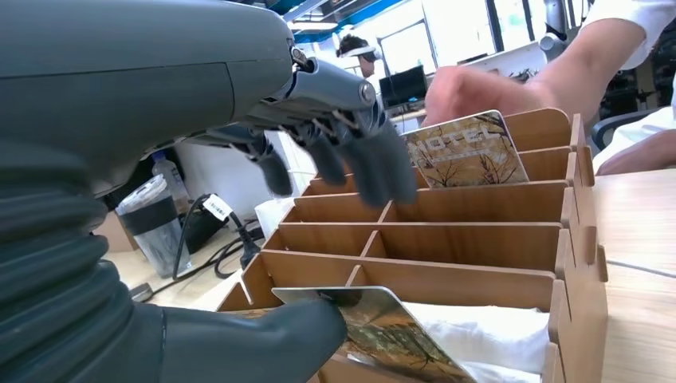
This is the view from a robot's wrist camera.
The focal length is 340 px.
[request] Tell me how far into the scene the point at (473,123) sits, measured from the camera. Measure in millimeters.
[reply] 159mm
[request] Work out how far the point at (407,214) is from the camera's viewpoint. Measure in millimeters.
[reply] 216mm
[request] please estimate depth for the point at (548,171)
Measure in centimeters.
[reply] 17.8cm
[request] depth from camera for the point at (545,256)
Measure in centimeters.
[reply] 15.2cm
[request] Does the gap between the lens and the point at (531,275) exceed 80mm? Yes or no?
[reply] Yes
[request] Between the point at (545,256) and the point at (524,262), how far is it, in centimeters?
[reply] 1.0cm
